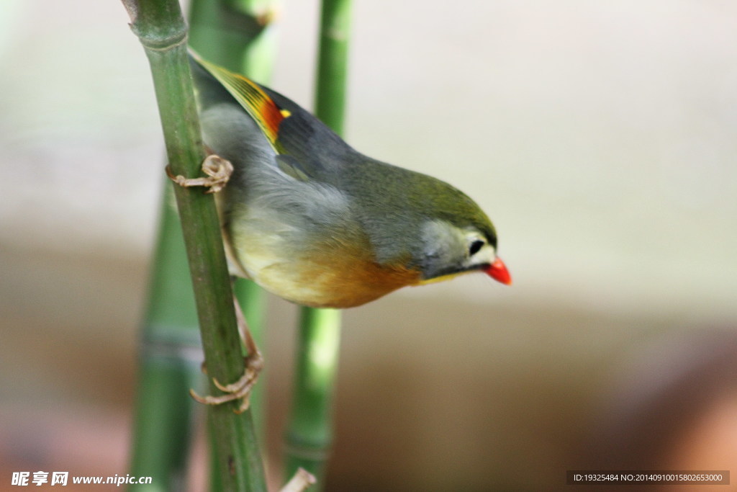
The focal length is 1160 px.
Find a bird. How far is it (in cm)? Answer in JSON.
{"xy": [329, 205], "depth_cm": 32.3}
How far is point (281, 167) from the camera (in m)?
0.325
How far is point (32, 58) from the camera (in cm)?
41.2
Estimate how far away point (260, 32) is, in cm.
33.3
